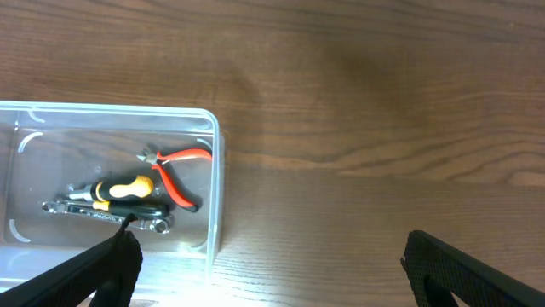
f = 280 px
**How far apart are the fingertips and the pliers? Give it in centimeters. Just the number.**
31.4

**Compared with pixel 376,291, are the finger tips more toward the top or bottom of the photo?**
top

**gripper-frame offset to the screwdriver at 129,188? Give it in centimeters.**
left: 17.5 / down: 11.0 / forward: 21.9

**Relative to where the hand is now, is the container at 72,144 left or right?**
left

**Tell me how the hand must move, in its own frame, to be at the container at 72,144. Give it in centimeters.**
left: 27.2 / down: 7.5 / forward: 27.1

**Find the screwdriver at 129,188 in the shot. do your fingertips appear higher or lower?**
lower

